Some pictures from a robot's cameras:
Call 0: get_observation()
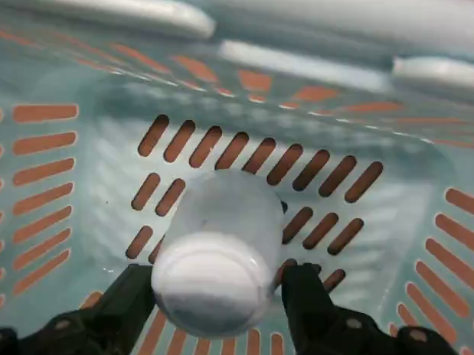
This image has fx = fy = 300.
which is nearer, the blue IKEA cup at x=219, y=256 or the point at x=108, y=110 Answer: the blue IKEA cup at x=219, y=256
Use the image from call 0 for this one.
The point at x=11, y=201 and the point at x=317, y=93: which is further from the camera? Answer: the point at x=11, y=201
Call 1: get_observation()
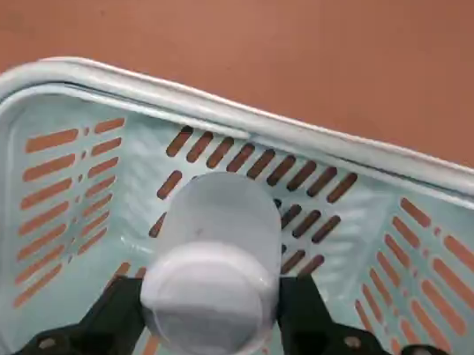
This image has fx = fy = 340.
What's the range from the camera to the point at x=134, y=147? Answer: roughly 29.7 centimetres
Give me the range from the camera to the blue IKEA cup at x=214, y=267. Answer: roughly 11.5 centimetres
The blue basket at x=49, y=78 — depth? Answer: roughly 13.8 centimetres
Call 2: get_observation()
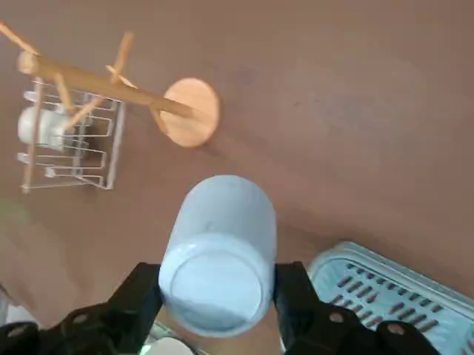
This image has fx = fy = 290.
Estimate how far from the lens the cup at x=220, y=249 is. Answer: roughly 11.4 centimetres
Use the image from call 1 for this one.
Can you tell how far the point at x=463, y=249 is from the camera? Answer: roughly 20.2 centimetres
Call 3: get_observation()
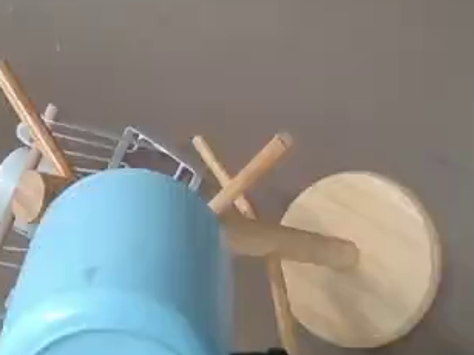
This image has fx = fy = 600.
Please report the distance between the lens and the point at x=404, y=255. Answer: roughly 50.1 centimetres
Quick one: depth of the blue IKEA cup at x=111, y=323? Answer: roughly 11.2 centimetres
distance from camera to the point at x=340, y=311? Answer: roughly 52.7 centimetres
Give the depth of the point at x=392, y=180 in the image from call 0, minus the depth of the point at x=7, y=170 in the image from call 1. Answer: 2.9 centimetres
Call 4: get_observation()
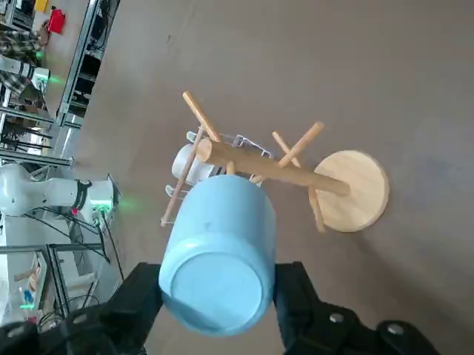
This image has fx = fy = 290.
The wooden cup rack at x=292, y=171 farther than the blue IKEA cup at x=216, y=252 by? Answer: roughly 27.8 centimetres
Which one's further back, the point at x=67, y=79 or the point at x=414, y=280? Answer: the point at x=67, y=79
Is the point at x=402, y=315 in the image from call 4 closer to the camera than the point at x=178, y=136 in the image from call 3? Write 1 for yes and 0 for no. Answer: 1
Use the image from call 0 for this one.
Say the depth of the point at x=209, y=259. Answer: roughly 11.6 centimetres
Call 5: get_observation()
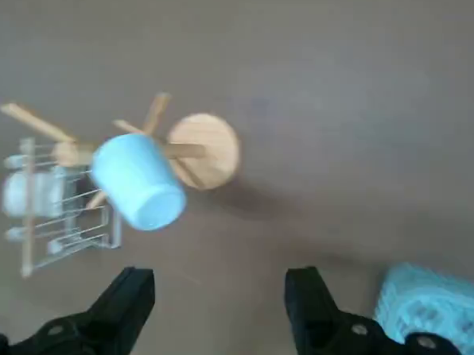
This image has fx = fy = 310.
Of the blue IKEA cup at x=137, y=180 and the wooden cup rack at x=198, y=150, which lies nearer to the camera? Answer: the blue IKEA cup
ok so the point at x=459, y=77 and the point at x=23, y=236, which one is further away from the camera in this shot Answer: the point at x=23, y=236
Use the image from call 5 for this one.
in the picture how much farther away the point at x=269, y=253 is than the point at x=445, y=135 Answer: roughly 10.7 centimetres
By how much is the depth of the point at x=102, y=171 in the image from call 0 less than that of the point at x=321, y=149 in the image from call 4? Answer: 36.9 centimetres
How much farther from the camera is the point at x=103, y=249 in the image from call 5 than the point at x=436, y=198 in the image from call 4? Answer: 28.6 centimetres
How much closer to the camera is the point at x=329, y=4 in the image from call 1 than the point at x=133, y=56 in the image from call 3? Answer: 49.4 centimetres
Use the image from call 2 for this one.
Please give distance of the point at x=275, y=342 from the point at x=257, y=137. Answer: roughly 42.8 centimetres
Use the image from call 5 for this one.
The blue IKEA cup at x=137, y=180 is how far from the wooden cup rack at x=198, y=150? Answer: roughly 28.8 centimetres
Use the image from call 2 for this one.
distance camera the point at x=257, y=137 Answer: roughly 58.1 centimetres
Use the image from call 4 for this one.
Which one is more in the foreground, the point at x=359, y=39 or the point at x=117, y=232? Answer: the point at x=359, y=39
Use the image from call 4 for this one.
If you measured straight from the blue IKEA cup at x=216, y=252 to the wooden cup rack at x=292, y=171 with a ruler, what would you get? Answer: roughly 29.3 centimetres
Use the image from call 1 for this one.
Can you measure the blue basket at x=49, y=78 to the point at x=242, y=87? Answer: roughly 16.6 centimetres
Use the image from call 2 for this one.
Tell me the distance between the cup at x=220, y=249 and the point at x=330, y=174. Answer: roughly 45.3 centimetres
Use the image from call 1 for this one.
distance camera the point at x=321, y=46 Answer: roughly 26.6 centimetres
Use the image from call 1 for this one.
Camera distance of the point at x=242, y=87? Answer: roughly 27.9 centimetres
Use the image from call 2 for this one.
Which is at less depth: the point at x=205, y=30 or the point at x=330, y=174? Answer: the point at x=330, y=174
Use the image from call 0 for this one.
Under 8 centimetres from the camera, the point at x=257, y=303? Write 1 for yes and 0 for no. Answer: 0
